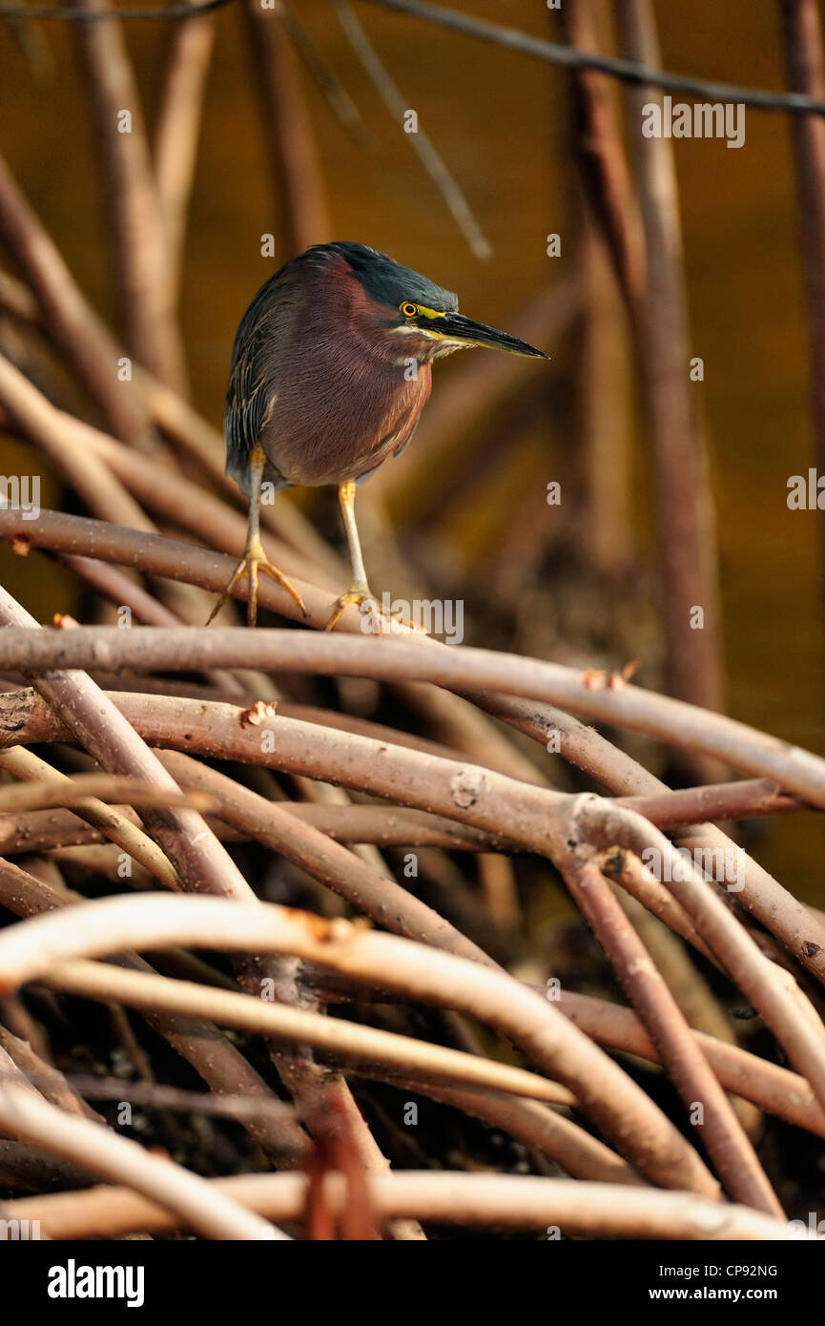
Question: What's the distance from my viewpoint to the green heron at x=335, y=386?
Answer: Depth: 34.1 inches.

